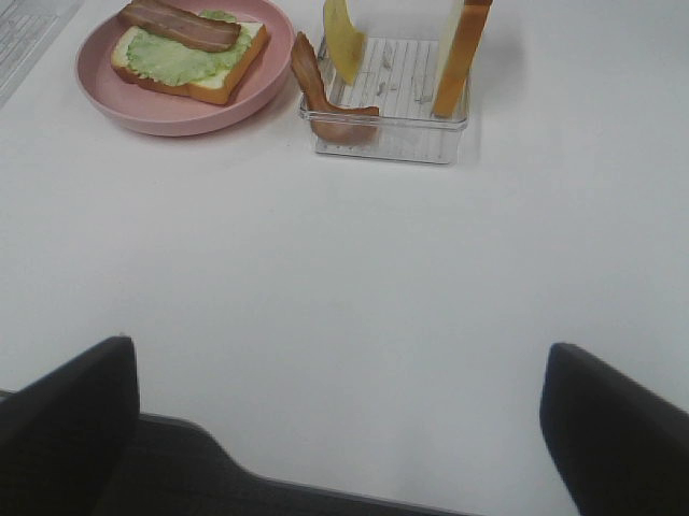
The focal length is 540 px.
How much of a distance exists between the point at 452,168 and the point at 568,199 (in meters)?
0.092

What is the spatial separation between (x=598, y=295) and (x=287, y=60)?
0.323 meters

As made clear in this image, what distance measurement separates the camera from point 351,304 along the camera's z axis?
0.373 meters

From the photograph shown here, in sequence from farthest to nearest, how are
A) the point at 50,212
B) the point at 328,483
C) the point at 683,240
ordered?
the point at 50,212 → the point at 683,240 → the point at 328,483

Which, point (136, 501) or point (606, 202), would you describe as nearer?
point (136, 501)

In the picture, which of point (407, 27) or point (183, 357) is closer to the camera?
point (183, 357)

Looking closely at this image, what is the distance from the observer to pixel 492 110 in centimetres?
48.0

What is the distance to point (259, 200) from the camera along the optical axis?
432 mm

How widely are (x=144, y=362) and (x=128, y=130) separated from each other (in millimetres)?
231

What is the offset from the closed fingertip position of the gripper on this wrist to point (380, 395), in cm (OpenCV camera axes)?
(2.2, 6.6, 21.5)

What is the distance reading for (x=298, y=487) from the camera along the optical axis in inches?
12.10

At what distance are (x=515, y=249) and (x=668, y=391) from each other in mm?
128

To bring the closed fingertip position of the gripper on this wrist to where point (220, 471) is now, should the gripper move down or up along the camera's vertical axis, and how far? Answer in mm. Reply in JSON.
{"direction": "down", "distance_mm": 104}

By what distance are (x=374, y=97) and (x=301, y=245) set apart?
0.577 feet

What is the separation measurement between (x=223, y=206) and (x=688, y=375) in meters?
0.341

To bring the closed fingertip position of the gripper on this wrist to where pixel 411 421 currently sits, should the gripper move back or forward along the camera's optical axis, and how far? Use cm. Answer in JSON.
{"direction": "forward", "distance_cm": 20.4}

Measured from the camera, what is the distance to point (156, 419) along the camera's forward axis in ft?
1.098

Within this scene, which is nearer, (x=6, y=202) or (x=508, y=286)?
(x=508, y=286)

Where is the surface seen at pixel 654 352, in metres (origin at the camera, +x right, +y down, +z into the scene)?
(0.194, 0.071, 0.342)

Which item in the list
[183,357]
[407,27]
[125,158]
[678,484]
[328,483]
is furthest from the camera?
[407,27]

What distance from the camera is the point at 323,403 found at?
334 millimetres

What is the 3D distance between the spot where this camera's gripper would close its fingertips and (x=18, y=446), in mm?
64

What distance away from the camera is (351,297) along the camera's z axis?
0.376 meters

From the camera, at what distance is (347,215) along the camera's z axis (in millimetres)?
419

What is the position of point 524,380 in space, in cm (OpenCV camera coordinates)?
(11.2, 8.8, 33.6)

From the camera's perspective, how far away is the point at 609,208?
41.0 cm

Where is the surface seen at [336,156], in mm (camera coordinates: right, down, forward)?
(-7, -70, 456)
